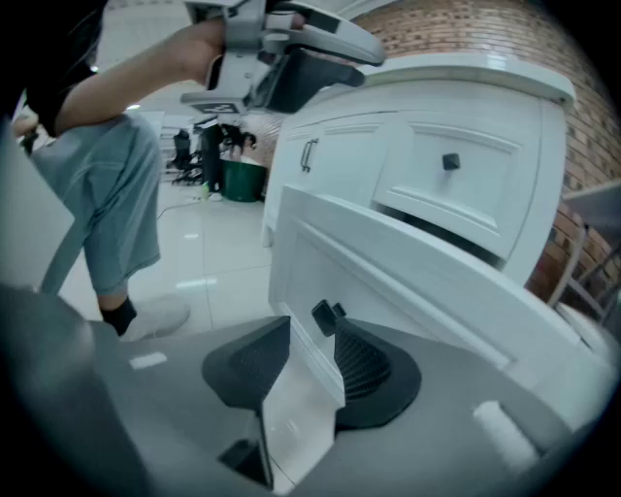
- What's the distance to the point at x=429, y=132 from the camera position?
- It's about 19.6 centimeters away.
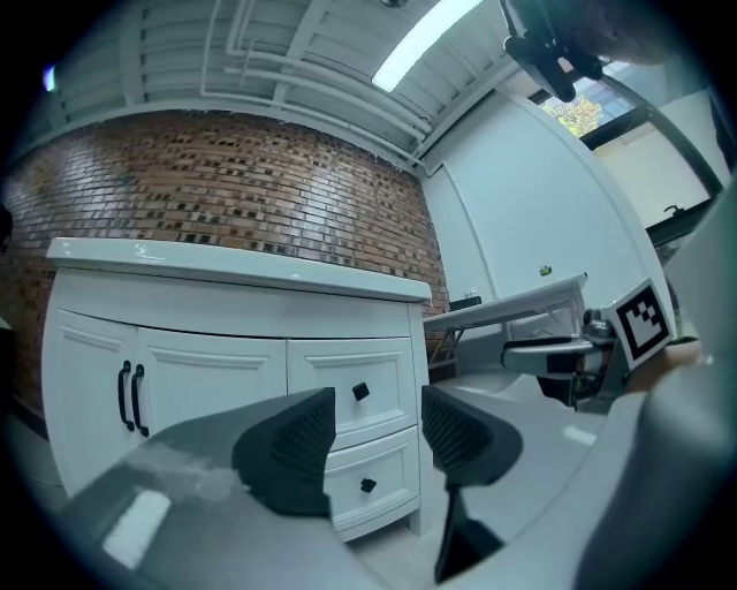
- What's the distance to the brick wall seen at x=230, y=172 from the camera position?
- It's about 77.7 centimeters away.
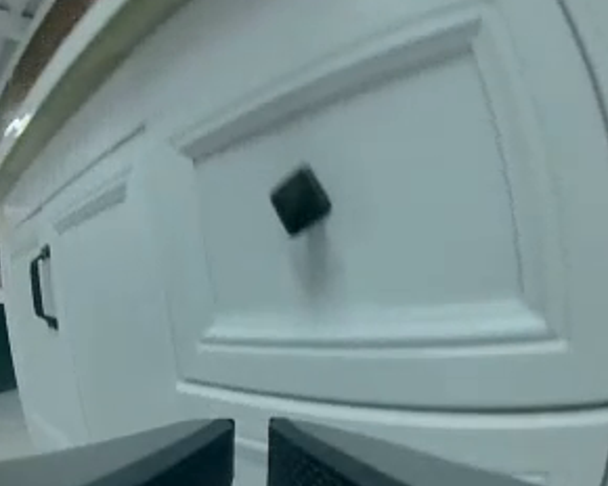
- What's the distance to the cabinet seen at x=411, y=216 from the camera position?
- It's about 16.4 centimeters away.
